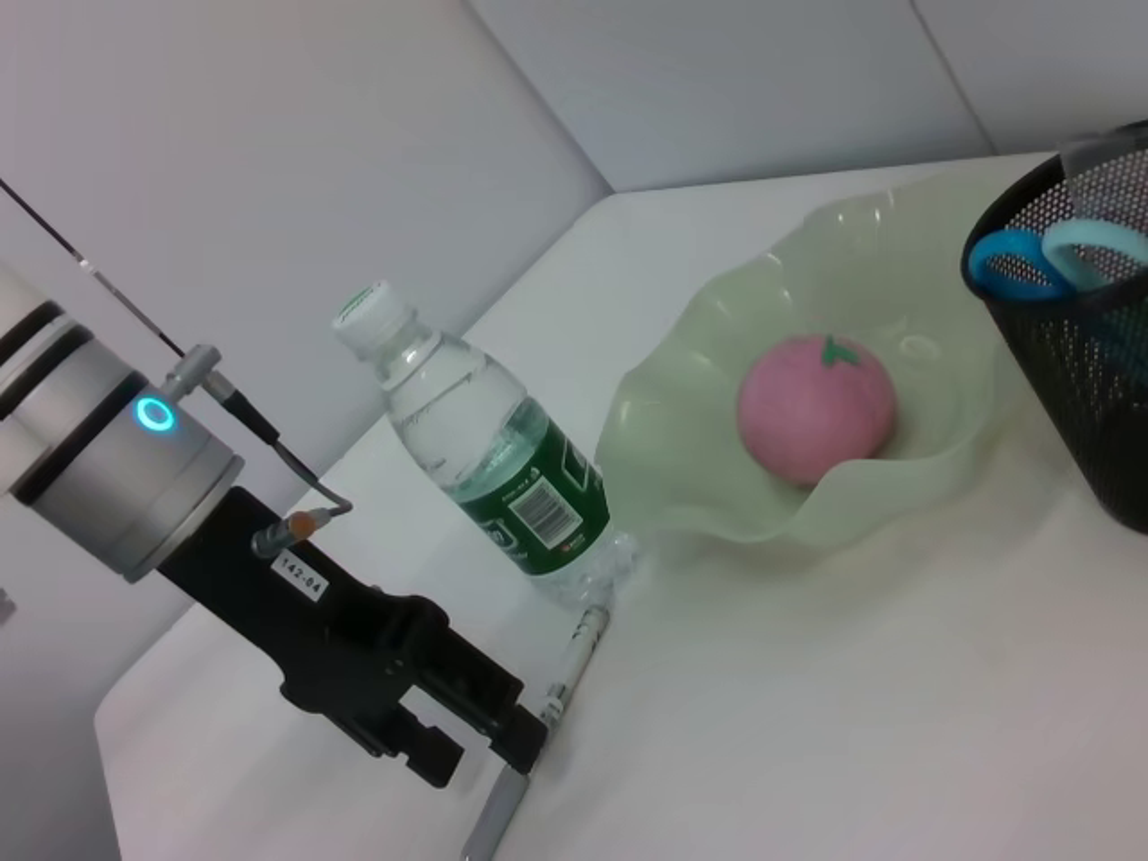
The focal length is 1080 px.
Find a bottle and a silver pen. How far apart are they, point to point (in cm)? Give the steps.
Bottle: at (469, 422), depth: about 46.8 cm
Silver pen: at (512, 784), depth: about 44.5 cm
Difference in the image plane: about 15.0 cm
Depth difference = 46.8 - 44.5 = 2.3 cm
Distance = sqrt(difference in the image plane^2 + depth difference^2) = sqrt(15.0^2 + 2.3^2) = 15.2 cm
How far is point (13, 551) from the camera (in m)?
0.792
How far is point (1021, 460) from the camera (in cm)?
41.0
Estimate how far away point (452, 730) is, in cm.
51.1
